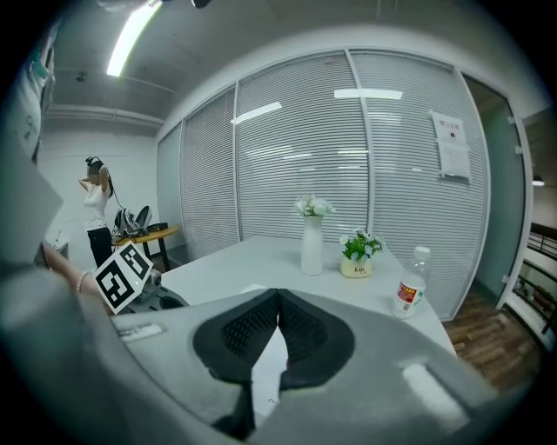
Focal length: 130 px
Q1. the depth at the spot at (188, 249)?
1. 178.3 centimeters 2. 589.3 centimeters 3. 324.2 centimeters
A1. 1

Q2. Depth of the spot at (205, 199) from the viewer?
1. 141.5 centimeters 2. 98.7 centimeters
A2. 1

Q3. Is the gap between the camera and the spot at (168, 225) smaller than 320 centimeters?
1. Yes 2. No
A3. 1

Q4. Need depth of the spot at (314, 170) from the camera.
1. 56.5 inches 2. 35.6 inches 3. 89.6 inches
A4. 2

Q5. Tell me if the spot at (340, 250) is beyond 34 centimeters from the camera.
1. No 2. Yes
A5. 2

